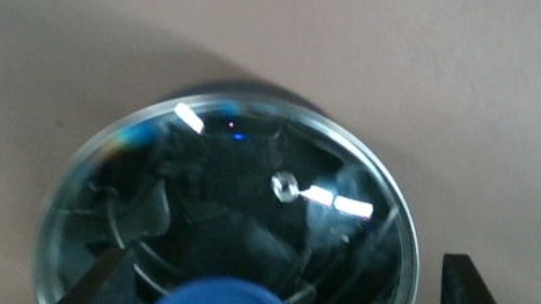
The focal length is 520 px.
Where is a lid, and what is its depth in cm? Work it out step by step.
Position in the image: (238, 184)
Edge pixels: (71, 165), (412, 299)
Size in pixels = √((412 − 71)² + (299 − 165)²) = 366 px
True size ≈ 16.1 cm
Distance from the camera = focal length × true size ÷ size in pixels = 520 × 16.1 ÷ 366 = 22.9 cm
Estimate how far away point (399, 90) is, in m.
0.314
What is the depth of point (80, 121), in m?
0.297
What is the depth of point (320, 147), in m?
0.236
